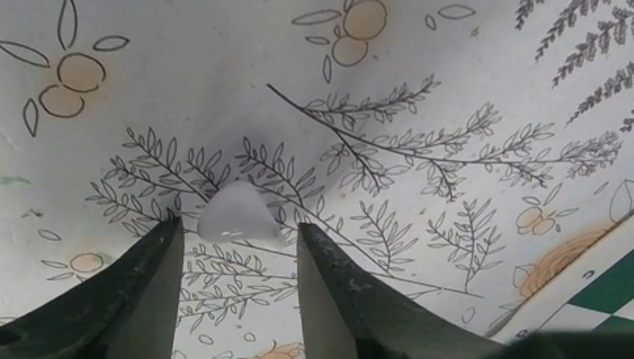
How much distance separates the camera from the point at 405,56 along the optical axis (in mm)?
134

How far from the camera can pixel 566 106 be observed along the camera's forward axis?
16.4 centimetres

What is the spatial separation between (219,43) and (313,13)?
21 mm

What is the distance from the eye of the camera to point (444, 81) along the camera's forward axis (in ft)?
0.469

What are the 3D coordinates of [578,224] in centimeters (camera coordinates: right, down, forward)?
(9.0, 1.6, 21.0)

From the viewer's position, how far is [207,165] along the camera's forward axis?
136mm

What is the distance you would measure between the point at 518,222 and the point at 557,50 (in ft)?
0.220

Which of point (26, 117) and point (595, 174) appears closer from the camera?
point (26, 117)

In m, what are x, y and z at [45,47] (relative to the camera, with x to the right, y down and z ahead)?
(-0.053, -0.025, 0.102)

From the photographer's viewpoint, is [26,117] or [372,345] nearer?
[372,345]

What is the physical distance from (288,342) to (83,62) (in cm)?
13.2

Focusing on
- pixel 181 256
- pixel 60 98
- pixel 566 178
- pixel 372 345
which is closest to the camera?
pixel 372 345

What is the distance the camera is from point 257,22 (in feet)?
0.376

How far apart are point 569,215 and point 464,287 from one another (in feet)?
0.143

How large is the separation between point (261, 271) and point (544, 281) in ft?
0.395

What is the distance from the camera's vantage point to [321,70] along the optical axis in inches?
5.05

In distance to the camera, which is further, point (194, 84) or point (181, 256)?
point (181, 256)

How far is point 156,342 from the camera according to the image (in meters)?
0.114

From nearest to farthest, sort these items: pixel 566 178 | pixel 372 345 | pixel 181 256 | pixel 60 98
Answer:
1. pixel 372 345
2. pixel 60 98
3. pixel 181 256
4. pixel 566 178

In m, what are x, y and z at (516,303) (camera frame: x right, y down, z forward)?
(0.078, 0.049, 0.237)

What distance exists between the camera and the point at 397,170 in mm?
160

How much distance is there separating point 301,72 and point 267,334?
0.344 feet

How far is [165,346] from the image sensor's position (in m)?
0.131
